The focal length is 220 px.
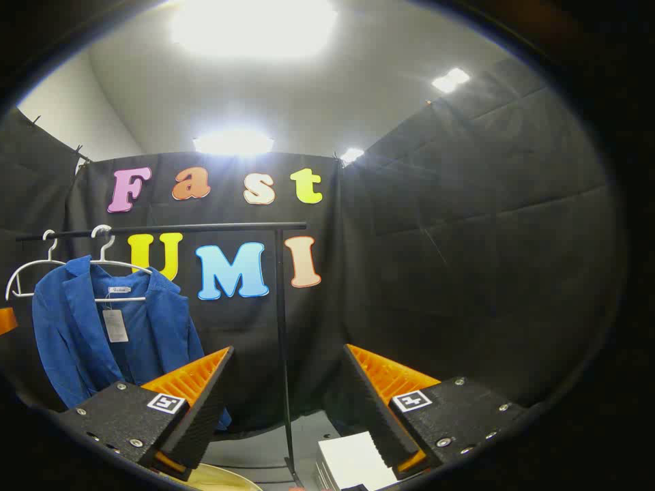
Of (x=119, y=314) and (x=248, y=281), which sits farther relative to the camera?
(x=248, y=281)

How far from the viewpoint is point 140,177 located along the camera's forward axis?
89.4cm

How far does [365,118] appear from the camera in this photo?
2386 mm

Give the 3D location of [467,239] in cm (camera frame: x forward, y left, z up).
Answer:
(65.9, -49.7, 2.6)

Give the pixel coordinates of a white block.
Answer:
(353, 464)

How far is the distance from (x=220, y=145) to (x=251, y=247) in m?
2.615

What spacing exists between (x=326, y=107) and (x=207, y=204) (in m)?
2.081

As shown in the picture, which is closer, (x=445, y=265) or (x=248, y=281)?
(x=445, y=265)

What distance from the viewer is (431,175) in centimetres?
80.9

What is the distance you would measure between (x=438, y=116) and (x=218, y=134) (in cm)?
281.6

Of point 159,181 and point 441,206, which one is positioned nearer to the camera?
point 441,206

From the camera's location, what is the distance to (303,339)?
1.096 meters

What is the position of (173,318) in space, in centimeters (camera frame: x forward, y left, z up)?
(37.8, 33.9, -19.0)

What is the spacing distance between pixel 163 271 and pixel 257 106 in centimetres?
232.3

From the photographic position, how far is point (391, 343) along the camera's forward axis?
0.883 meters

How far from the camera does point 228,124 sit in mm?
2239

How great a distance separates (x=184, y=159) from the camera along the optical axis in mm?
1038

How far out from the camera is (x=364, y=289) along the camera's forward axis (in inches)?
44.40
